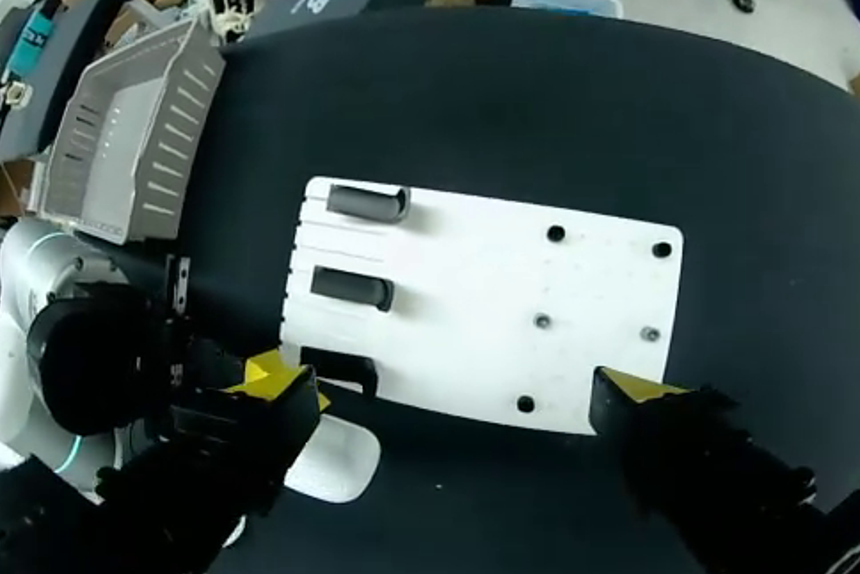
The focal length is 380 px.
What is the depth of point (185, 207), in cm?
32.7
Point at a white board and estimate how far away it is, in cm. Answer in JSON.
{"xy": [461, 347], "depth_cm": 25.6}
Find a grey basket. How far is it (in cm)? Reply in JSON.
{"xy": [150, 139], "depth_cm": 25.9}
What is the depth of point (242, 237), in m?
0.31
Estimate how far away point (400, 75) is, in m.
0.30
